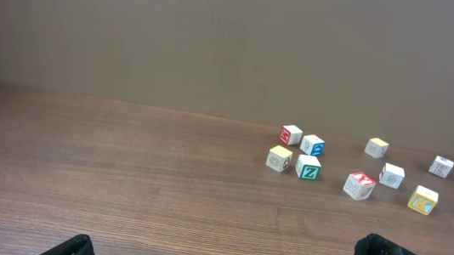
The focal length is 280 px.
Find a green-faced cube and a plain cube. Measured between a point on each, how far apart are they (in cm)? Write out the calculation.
Green-faced cube: pixel (308, 164), depth: about 44.6 cm
Plain cube: pixel (393, 174), depth: about 47.1 cm
Difference across the image: about 15.5 cm
Depth difference = 47.1 - 44.6 = 2.5 cm
Straight-line distance = sqrt(difference across the image^2 + depth difference^2) = sqrt(15.5^2 + 2.5^2) = 15.7 cm
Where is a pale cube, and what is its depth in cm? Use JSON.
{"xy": [377, 146], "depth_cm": 56.5}
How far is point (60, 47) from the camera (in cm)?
56.6
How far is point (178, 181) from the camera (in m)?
0.401
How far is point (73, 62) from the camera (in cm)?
58.1
